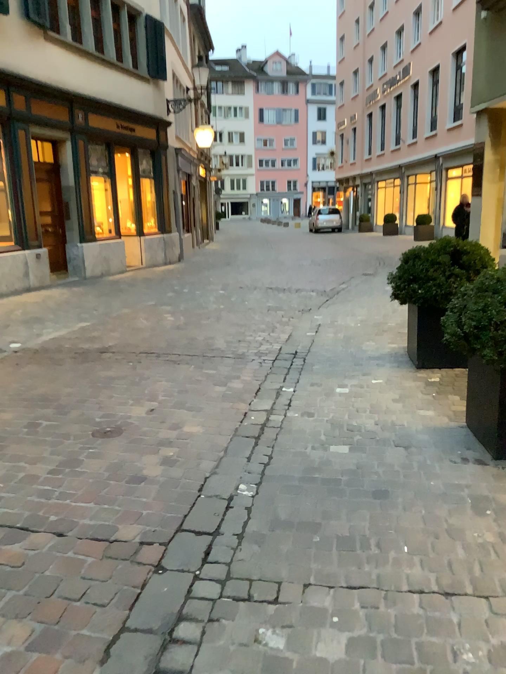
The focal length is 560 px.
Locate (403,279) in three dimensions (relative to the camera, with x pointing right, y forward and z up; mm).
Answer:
(1221, 4508, 408)

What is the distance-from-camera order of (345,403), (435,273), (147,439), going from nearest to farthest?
(147,439) → (345,403) → (435,273)

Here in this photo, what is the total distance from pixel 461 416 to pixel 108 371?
2.61 metres

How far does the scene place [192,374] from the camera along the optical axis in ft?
14.2

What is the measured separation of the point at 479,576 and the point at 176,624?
40.6 inches

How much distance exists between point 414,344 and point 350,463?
194cm

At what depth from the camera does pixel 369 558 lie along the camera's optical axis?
2049mm

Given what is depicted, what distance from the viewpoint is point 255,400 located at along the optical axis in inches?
149

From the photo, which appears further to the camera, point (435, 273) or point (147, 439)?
point (435, 273)

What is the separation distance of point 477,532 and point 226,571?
982 millimetres

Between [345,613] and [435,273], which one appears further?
[435,273]

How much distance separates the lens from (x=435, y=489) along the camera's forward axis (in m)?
2.51

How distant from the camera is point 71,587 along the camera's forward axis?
6.32 ft

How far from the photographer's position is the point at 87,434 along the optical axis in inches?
125

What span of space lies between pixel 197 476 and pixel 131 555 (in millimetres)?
673

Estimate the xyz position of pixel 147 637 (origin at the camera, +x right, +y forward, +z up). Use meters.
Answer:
(-0.32, 1.71, -0.94)

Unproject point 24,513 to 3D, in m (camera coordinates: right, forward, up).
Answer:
(-0.96, 2.36, -0.78)

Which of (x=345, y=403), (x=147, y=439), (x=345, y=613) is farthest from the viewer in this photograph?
(x=345, y=403)

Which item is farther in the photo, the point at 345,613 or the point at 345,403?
the point at 345,403

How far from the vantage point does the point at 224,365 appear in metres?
4.55

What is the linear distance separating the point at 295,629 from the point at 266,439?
147cm

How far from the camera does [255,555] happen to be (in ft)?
6.91

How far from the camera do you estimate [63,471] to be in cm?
274
